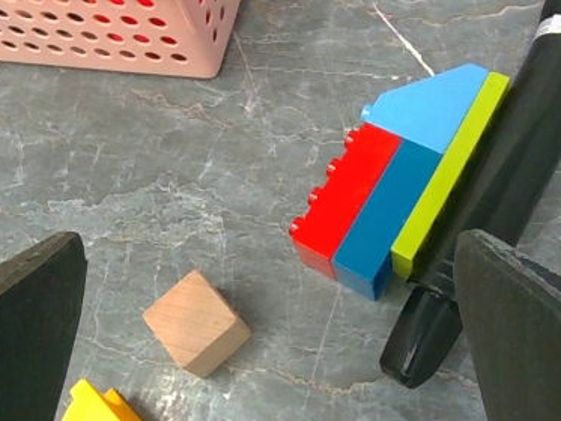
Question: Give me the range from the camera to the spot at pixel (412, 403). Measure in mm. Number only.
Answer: 271

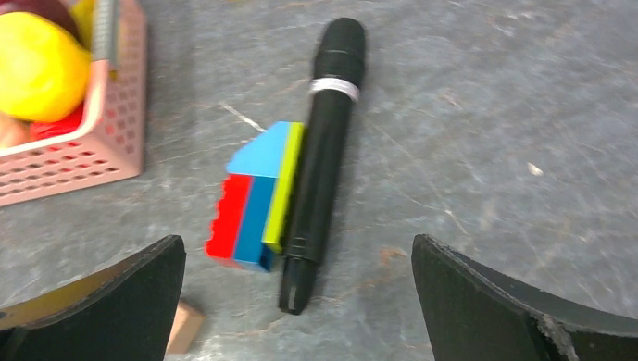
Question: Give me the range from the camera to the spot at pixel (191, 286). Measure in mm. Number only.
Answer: 296

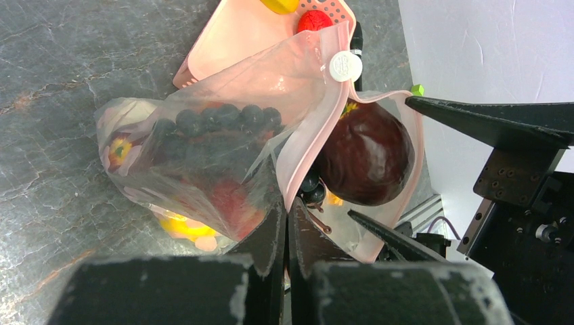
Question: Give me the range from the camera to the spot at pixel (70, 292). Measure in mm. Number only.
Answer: 31

